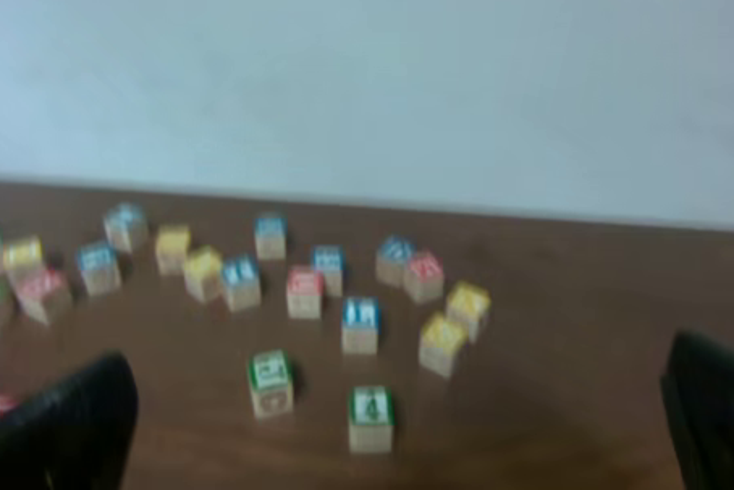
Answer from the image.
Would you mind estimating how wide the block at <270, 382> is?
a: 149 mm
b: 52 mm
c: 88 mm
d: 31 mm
d
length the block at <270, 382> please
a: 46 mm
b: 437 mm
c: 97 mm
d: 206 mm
a
